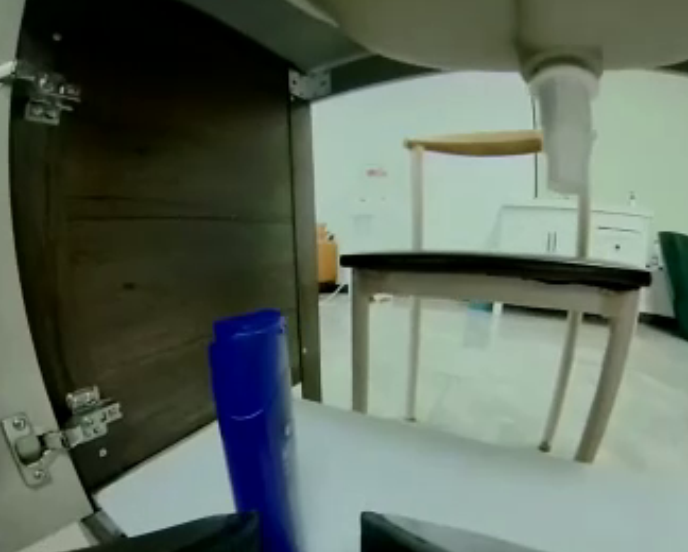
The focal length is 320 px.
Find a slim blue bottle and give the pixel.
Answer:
(262,459)

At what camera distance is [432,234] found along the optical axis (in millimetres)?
2718

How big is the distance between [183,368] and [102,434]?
11.0cm

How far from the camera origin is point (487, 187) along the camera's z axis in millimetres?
2486

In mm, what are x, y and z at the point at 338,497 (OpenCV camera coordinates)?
(-1, 177, 216)

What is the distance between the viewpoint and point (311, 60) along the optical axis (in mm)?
481

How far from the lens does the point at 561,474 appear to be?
0.744ft

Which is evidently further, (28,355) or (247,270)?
(247,270)

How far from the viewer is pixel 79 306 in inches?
8.57

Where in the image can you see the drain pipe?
[561,122]

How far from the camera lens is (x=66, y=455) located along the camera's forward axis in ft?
0.573

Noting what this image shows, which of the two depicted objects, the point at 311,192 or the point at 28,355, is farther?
the point at 311,192

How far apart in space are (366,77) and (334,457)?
0.517 m

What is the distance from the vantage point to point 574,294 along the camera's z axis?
0.305m

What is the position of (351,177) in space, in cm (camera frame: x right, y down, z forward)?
(7.5, -93.0, 307.1)

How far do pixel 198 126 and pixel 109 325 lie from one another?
0.772 feet

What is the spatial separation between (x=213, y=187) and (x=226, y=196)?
0.81 inches

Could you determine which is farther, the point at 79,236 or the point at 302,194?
the point at 302,194

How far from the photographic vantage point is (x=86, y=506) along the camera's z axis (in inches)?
6.95
